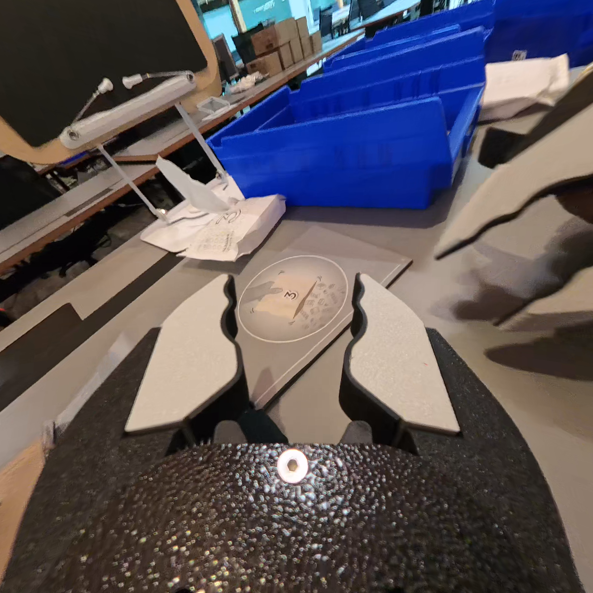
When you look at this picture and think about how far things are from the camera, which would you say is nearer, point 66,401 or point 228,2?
Point 66,401
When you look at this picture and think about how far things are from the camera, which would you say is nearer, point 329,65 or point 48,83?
Point 48,83
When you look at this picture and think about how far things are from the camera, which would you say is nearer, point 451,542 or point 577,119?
Point 451,542
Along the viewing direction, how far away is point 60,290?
15.9 inches
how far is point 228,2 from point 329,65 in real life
246.0 inches
